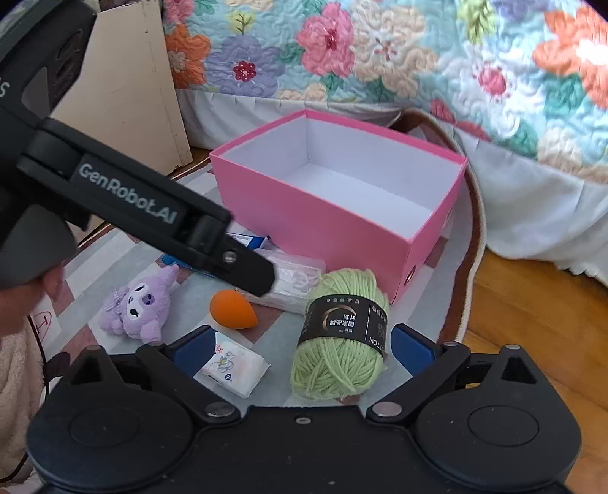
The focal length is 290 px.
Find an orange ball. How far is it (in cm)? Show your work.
Location: (231, 309)
Edge pixels: (221, 290), (240, 329)
Size in the image = √((240 - 221)² + (329 - 290)²) = 43 px
Real size ≈ 4.5 cm
Distance = focal length × real size / size in the image = 290 × 4.5 / 43 = 30.3 cm
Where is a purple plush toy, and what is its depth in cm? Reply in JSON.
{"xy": [138, 311], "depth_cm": 26.8}
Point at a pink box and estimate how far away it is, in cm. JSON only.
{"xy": [341, 191], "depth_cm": 44.4}
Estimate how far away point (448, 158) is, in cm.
32.1
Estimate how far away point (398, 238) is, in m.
0.217
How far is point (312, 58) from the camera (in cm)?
42.8
